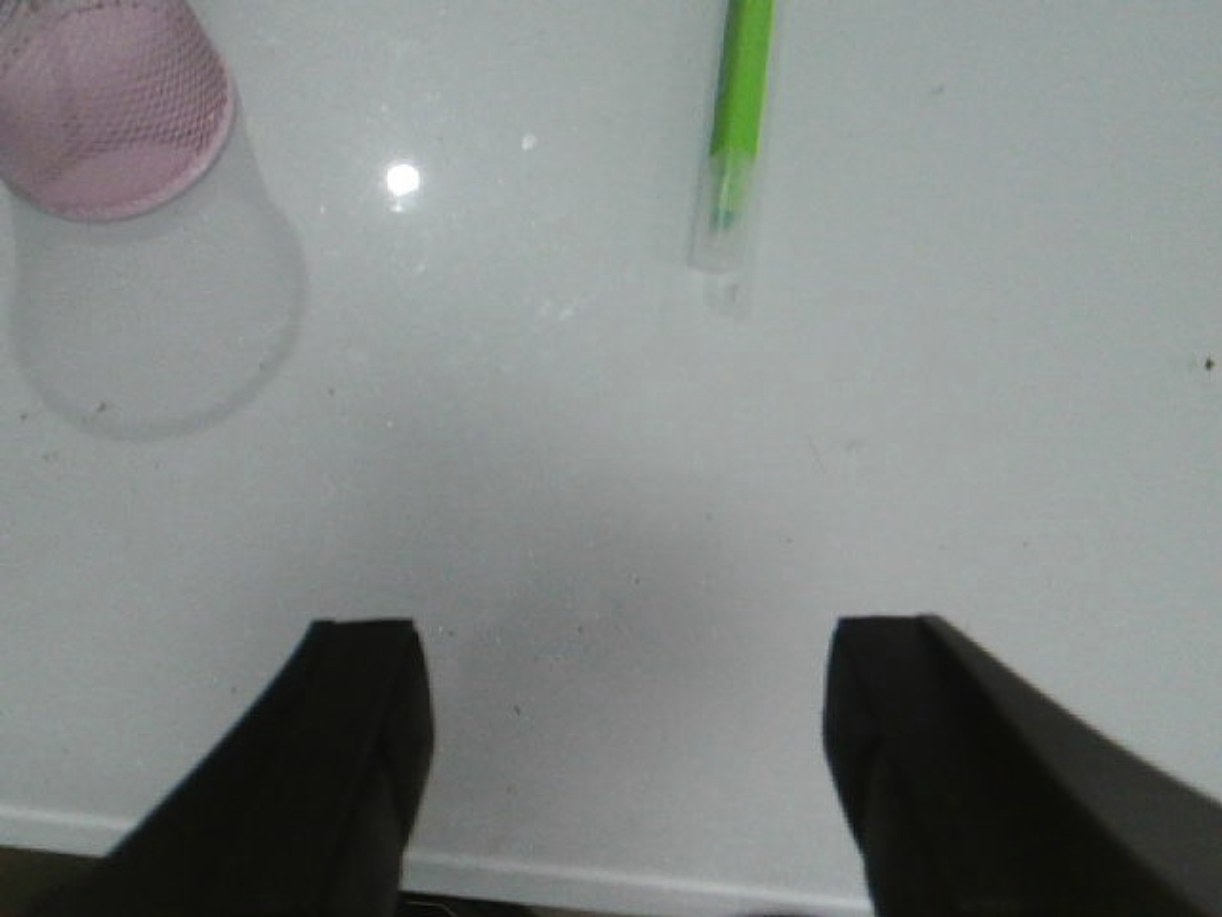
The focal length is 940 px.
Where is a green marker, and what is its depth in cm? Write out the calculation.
Location: (718, 247)
Opposite edges: (712, 133), (759, 139)
Apparent size = sqrt((759 - 712)**2 + (139 - 133)**2) = 47 px
Physical size ~ 1.6 cm
Depth = focal length * physical size / apparent size = 940 * 1.6 / 47 = 32.0 cm
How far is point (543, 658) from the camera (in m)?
0.276
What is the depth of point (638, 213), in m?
0.318
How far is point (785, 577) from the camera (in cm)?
28.4
